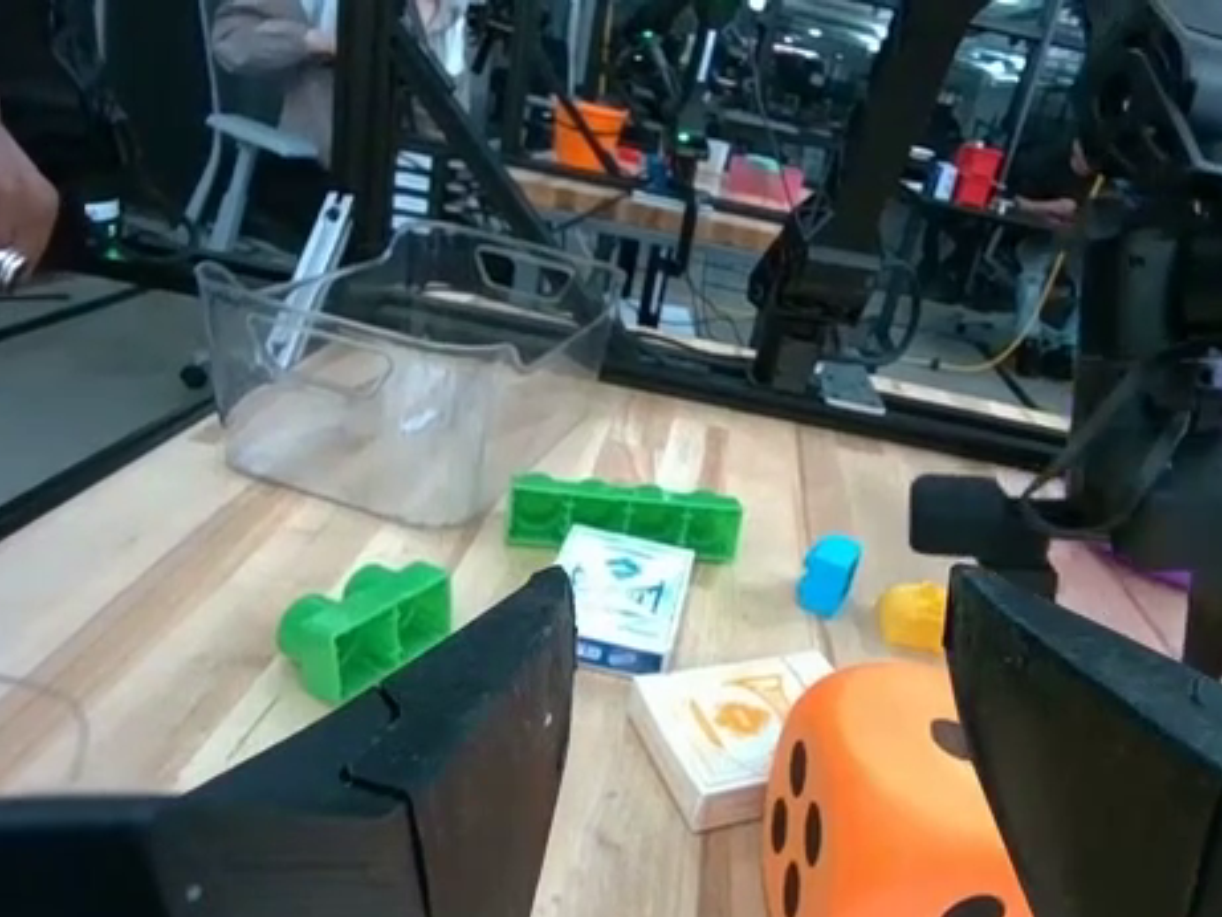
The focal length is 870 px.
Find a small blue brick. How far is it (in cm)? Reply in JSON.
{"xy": [833, 557], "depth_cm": 45.1}
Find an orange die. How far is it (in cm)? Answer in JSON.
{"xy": [891, 883], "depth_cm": 22.6}
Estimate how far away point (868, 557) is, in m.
0.526
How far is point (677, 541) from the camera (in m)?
0.475
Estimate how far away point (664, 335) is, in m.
0.800
